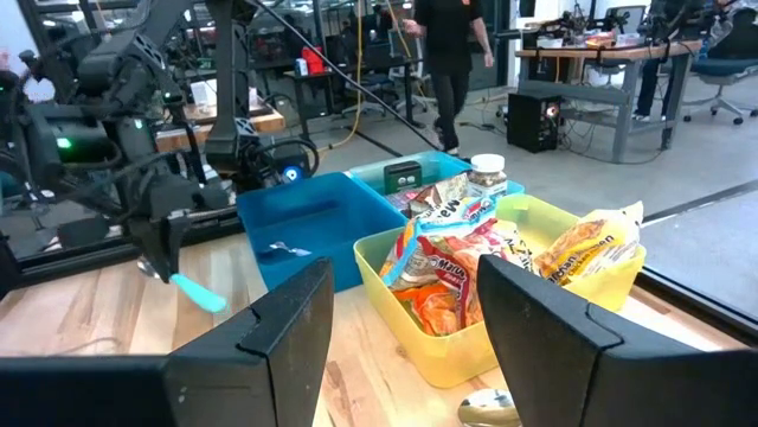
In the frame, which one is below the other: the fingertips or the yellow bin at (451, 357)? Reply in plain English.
In the frame, the yellow bin at (451, 357) is below the fingertips.
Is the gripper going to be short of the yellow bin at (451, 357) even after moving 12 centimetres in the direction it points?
yep
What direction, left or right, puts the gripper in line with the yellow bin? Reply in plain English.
Horizontally, the yellow bin is offset from the gripper to the right.
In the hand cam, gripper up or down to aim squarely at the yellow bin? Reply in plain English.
To face the yellow bin head-on, the arm should shift in its camera frame down.
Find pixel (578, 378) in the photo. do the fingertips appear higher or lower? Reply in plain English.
In the photo, the fingertips appear higher than pixel (578, 378).
